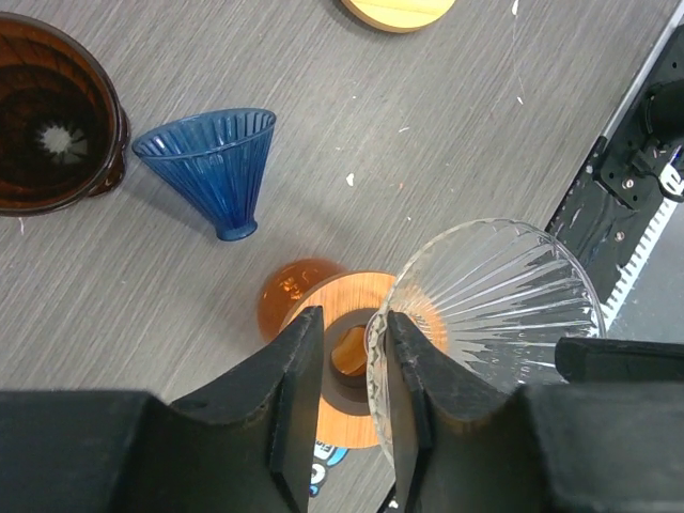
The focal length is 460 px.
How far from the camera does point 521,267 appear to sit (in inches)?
7.01

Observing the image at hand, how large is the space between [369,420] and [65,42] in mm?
264

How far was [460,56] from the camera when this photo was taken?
0.41 m

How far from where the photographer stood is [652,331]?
0.50 meters

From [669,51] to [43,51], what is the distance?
562 mm

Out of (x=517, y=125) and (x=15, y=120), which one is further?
(x=517, y=125)

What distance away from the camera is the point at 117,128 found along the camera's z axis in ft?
0.86

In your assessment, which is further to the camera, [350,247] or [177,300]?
[350,247]

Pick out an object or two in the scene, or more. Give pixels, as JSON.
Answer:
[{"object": "glass dripper", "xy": [490, 300]}]

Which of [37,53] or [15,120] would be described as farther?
[15,120]

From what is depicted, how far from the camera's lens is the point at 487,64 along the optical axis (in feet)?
1.37

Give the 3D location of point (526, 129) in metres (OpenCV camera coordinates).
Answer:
(0.177, -0.121, 0.436)

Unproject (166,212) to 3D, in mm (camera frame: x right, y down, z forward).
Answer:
(-132, -33, 352)

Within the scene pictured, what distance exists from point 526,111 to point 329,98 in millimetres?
194

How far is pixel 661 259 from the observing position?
496 millimetres

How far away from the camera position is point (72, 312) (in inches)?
13.38

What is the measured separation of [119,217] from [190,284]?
71 millimetres

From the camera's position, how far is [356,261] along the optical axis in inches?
15.68
